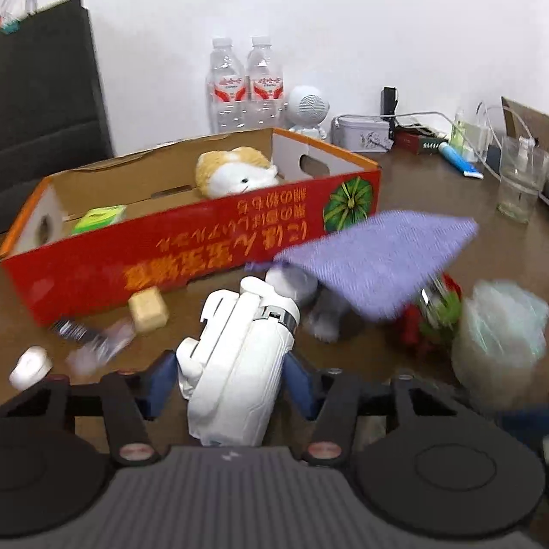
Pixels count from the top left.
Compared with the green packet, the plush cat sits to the right in the photo.
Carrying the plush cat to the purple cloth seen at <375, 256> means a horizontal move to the right in the frame.
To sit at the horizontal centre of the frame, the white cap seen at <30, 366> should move right.
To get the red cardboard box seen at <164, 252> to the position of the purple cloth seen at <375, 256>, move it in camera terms 0.131 m to the right, 0.007 m down and 0.054 m back.
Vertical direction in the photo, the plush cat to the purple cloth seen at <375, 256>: down.
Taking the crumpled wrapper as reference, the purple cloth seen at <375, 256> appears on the right side in the photo.
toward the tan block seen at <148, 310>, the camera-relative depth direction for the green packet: closer
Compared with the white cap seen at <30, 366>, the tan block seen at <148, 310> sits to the right in the photo.
